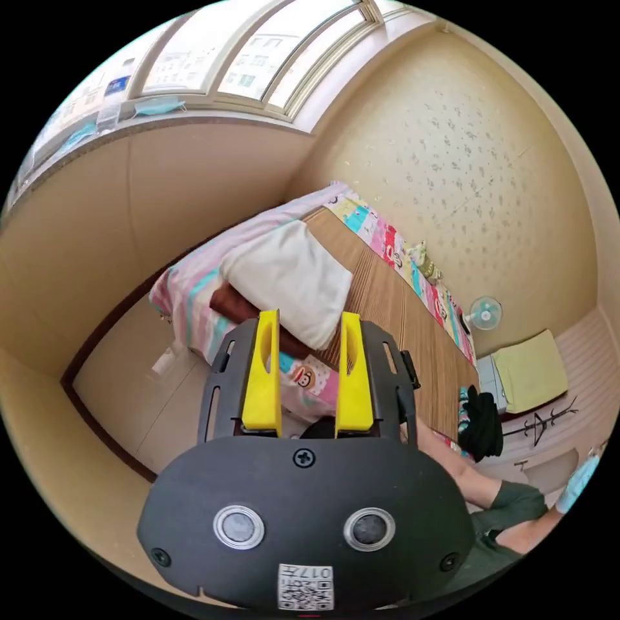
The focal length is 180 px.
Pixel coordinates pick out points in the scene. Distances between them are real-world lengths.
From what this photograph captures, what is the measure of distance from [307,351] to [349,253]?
2.213ft

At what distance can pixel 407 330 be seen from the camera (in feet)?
3.078

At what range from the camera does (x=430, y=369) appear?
2.990 feet

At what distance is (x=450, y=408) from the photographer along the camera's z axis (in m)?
0.876

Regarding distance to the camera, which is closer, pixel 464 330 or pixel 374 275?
pixel 374 275

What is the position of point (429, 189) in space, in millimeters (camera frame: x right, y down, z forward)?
(1121, -1209, 1268)

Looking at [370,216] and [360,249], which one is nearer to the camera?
[360,249]

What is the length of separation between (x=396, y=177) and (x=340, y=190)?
588mm

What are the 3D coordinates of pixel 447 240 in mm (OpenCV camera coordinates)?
(1415, -793, 1495)

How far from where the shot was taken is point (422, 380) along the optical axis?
2.695ft

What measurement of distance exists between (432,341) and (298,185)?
2.034m

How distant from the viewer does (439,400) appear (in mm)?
840

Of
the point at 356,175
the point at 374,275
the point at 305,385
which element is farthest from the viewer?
the point at 356,175

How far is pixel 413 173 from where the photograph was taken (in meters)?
1.236

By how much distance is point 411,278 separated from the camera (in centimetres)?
133.6

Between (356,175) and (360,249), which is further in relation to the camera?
(356,175)

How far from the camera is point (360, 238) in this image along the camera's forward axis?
3.762 feet

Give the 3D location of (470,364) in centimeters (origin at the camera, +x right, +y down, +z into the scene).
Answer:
(155.5, 46.7, 135.5)

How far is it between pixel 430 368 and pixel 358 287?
0.647 metres

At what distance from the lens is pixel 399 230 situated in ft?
5.496

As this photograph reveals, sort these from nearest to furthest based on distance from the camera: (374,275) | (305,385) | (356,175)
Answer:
(305,385), (374,275), (356,175)

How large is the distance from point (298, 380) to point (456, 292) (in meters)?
2.247

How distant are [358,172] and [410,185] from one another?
1.715ft
